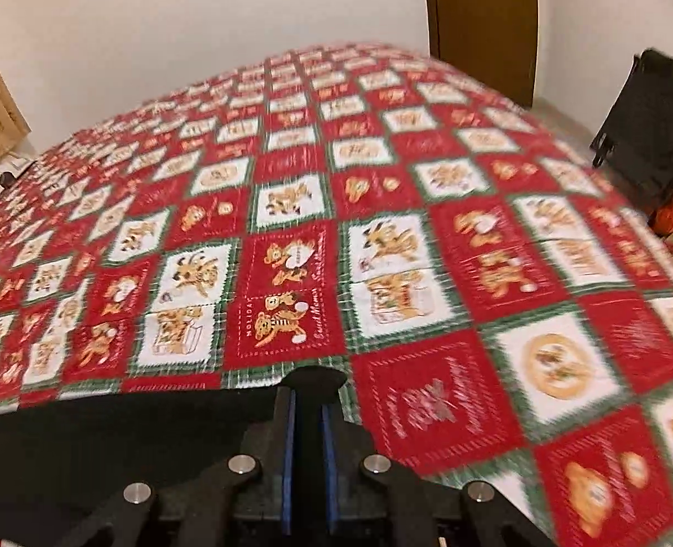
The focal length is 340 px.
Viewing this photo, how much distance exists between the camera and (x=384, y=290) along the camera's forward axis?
0.283 m

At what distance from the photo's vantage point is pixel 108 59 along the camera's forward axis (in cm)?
137.5

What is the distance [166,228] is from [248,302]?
17.7cm

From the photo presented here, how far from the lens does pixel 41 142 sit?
1.355m

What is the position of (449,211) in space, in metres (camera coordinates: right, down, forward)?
(0.119, -0.067, 0.343)

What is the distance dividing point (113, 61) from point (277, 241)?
2.045m

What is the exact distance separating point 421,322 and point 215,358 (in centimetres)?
16.5

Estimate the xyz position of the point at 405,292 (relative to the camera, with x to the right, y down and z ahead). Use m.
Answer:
(0.057, 0.015, 0.278)

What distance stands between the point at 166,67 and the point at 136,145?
1394mm

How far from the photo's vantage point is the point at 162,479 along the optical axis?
16.1 centimetres

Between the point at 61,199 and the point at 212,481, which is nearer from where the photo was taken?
the point at 212,481

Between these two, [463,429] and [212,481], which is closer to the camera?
[212,481]

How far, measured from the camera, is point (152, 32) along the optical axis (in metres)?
1.376

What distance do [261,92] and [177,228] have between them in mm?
554

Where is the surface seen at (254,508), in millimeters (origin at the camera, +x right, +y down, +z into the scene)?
(-17, 50, 59)

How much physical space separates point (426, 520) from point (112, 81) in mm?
2310

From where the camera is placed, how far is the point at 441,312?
257 millimetres

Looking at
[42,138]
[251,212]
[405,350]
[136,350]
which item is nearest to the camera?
[405,350]

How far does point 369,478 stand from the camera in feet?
0.224

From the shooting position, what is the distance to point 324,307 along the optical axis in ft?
0.914

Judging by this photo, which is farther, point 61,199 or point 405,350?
point 61,199

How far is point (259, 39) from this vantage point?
1.601 m

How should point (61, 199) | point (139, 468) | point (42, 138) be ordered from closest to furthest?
point (139, 468) < point (61, 199) < point (42, 138)
